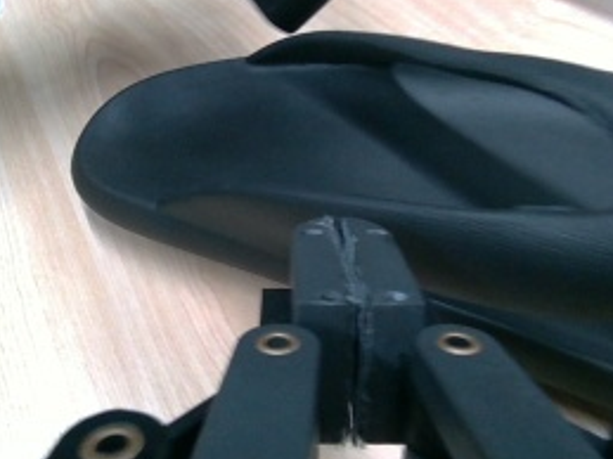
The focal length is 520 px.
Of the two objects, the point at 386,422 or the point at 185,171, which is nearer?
the point at 386,422

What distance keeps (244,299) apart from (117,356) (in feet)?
0.164

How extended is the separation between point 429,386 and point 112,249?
0.174m

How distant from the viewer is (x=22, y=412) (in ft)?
0.582

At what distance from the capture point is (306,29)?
26.8cm

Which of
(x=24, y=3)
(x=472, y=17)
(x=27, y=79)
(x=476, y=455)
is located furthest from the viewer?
(x=24, y=3)

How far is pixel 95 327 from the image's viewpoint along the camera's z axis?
0.191 meters

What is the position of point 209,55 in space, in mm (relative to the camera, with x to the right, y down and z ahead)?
(-52, -94, 276)

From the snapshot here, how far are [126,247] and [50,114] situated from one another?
0.387 ft

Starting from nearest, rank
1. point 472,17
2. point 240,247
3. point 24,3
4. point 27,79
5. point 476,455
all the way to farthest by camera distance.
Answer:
point 476,455, point 240,247, point 472,17, point 27,79, point 24,3

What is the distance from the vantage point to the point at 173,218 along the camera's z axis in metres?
0.191

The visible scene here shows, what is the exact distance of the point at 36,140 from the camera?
26.8 cm

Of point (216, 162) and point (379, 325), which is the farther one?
point (216, 162)

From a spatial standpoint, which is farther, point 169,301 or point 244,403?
point 169,301

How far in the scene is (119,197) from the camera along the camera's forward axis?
0.660 feet

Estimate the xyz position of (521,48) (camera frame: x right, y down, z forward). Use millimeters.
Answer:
(93, -79, 225)

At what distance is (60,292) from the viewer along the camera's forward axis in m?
0.205

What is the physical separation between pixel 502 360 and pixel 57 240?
0.672 feet

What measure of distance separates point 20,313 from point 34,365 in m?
0.027

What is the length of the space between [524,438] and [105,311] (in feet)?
0.564

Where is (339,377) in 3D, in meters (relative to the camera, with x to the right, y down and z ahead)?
(0.005, 0.023, 0.080)

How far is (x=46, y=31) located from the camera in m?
0.335

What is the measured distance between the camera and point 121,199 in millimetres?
200
